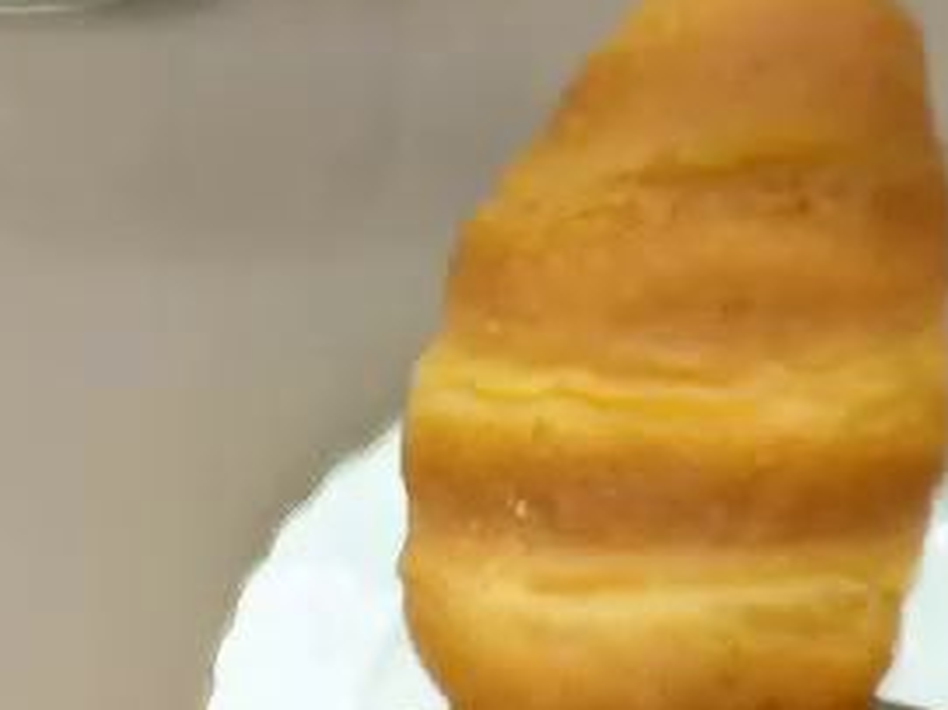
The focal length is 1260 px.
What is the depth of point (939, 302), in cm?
11.1
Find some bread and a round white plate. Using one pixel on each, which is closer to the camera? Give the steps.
Bread: pixel (676, 396), depth ≈ 10.4 cm
Round white plate: pixel (320, 669), depth ≈ 30.7 cm
Comparison: 10.4 < 30.7
Closer to the camera: bread
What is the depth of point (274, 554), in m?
0.305
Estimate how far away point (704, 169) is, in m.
0.104
